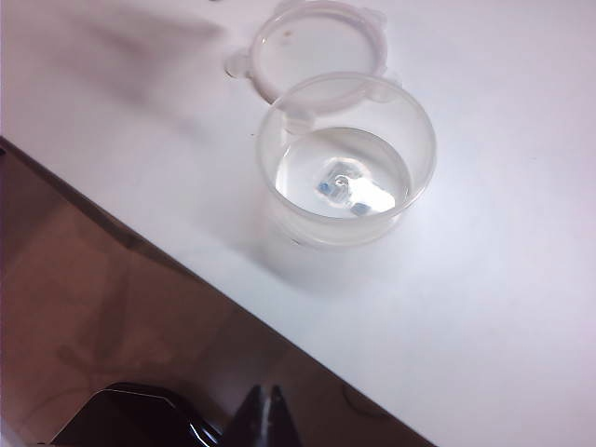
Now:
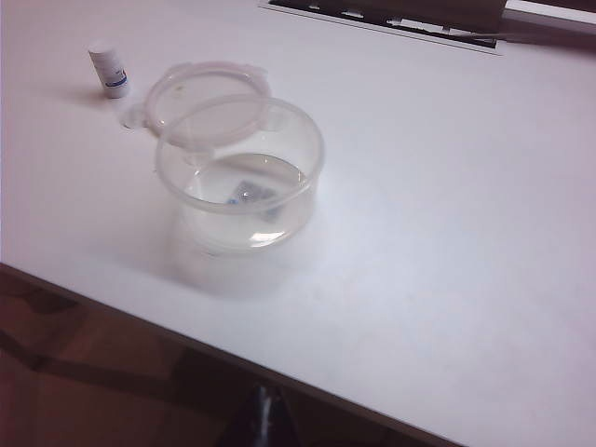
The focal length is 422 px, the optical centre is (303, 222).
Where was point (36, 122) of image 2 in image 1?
[143, 55]
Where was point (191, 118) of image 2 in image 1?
[296, 99]
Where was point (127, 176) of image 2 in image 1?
[224, 135]
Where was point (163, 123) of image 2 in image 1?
[265, 75]
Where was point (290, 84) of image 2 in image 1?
[409, 40]
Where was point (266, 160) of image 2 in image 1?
[366, 139]
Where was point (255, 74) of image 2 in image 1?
[372, 23]
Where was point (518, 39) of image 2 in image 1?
out of view
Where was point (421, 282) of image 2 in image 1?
[504, 318]
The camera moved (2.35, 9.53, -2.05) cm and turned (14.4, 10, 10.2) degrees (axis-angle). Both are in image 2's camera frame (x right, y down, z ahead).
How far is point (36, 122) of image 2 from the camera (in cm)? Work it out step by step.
In image 1: (143, 55)
Lens distortion: small
Without the rotation = (143, 55) rotated by (-14.4, -10, -10.2) degrees = (45, 197)
Disparity in y = 197 - 122 = 75 px
Pixels from centre = 197 - 222 = -25 px
Depth = (focal length * move down - pixels from centre * move ahead) / disparity = (422 * 9.53 - (-25) * (-2.05)) / 75 = (4021.66 - 51.25) / 75 = 3970.41 / 75 = 52.9 cm
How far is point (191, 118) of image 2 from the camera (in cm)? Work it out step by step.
In image 1: (296, 99)
Lens distortion: small
Without the rotation = (296, 99) rotated by (-14.4, -10, -10.2) degrees = (211, 216)
Disparity in y = 216 - 118 = 98 px
Pixels from centre = 216 - 222 = -6 px
Depth = (focal length * move down - pixels from centre * move ahead) / disparity = (422 * 9.53 - (-6) * (-2.05)) / 98 = (4021.66 - 12.3) / 98 = 4009.36 / 98 = 40.9 cm
